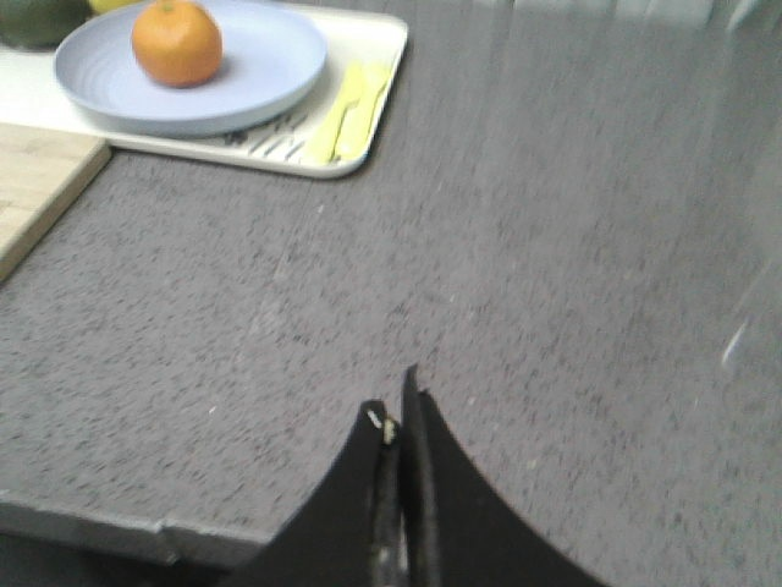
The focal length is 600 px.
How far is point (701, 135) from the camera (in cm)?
52.5
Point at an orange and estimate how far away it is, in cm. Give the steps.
Position in the image: (175, 37)
Edge pixels: (132, 43), (221, 43)
Size in the image = 221 - 132 = 89 px
True size ≈ 6.9 cm
Distance from the camera = focal length · true size / size in the image = 600 · 6.9 / 89 = 46.5 cm
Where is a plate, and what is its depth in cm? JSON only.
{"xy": [273, 48], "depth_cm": 59.7}
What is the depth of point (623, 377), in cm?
33.7
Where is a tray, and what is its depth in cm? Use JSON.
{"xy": [33, 100], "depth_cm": 50.8}
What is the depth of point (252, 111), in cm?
46.6
